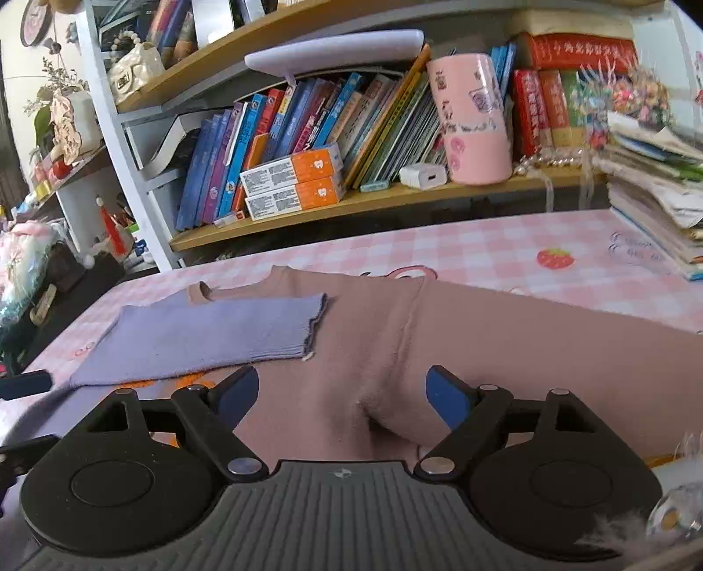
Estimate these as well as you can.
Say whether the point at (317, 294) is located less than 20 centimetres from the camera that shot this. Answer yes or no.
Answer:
No.
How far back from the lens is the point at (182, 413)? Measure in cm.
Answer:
6.9 centimetres.
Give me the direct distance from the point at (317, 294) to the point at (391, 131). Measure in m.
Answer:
0.281 metres.
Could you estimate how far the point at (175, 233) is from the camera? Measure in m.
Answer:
0.591 metres.
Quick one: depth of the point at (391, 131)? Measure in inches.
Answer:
16.7 inches.
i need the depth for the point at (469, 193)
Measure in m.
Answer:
0.379 metres.
